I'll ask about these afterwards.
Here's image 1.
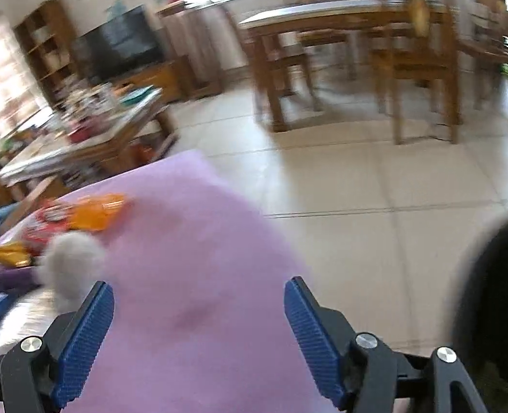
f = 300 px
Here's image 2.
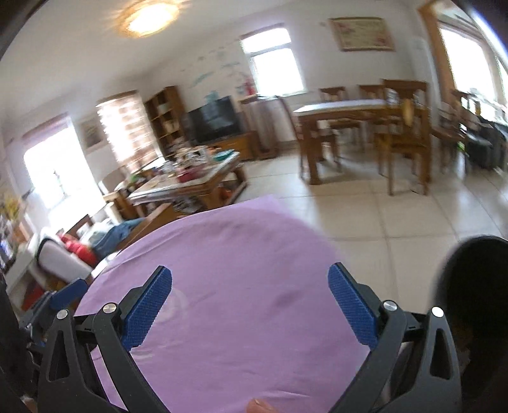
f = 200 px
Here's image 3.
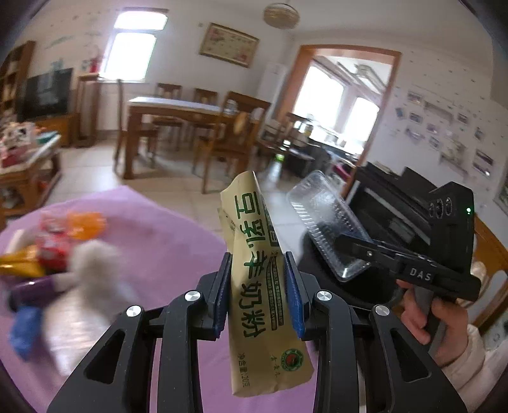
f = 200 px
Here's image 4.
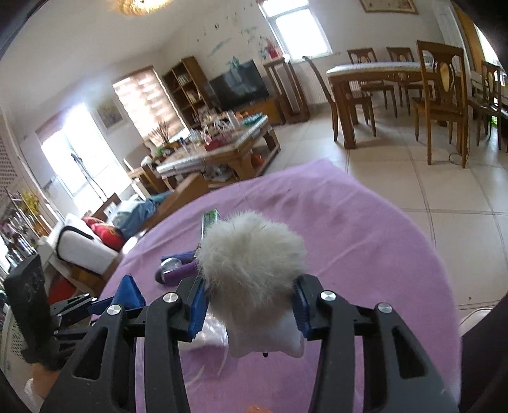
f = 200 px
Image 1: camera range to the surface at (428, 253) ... 3ft.
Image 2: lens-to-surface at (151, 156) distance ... 13ft.
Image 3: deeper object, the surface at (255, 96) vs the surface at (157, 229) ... The surface at (255, 96).
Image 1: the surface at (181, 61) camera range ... 10ft.
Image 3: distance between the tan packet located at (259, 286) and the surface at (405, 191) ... 6ft.
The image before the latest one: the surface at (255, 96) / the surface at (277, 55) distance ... 3ft.
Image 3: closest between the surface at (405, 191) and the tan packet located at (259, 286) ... The tan packet located at (259, 286).
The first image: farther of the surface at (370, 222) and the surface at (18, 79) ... The surface at (18, 79).
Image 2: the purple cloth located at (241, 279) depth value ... 1ft.
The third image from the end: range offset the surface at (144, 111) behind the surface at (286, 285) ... 11ft.
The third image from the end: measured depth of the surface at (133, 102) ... 11ft.
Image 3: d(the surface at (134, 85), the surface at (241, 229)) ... 12ft.
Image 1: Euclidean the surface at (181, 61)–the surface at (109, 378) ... 11ft.
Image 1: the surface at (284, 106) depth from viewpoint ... 8ft.
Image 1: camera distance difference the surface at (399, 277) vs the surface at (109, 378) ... 3ft.
